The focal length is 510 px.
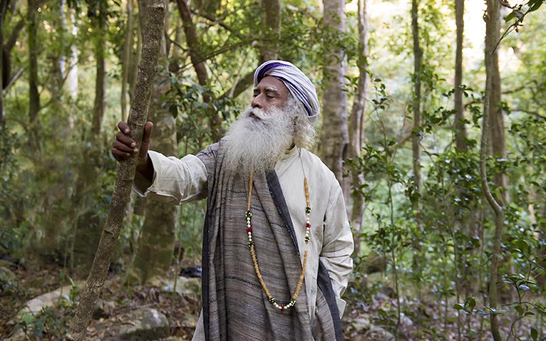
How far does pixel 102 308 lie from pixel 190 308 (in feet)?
3.13

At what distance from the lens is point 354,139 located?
25.0ft

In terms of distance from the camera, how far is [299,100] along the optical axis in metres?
2.49

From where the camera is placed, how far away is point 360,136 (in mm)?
8562

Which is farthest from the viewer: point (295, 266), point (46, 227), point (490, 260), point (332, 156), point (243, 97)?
point (243, 97)

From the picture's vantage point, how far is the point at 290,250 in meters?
2.19

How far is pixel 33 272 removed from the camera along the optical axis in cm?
664

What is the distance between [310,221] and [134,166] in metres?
0.92

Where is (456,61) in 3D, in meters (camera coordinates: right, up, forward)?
(1.90, 1.12, 5.26)

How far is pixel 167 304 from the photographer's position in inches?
215

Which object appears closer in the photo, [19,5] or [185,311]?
[185,311]

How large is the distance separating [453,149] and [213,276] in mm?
3226

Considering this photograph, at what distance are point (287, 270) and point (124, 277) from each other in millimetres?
4014

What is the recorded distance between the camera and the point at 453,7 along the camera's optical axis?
289 inches

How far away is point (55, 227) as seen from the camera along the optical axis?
6.60 m

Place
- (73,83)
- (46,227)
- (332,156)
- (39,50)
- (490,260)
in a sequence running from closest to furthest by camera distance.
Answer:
1. (490,260)
2. (332,156)
3. (46,227)
4. (39,50)
5. (73,83)

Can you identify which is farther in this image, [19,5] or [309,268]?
[19,5]

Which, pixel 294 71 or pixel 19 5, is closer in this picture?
pixel 294 71

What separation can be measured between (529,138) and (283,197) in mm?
7860

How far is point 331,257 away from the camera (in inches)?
96.0

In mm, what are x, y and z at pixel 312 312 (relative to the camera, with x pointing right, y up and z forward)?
(173, -626, 2244)

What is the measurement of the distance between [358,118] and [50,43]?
768 centimetres

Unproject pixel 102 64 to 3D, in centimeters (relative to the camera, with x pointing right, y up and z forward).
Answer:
(-339, 210, 1010)
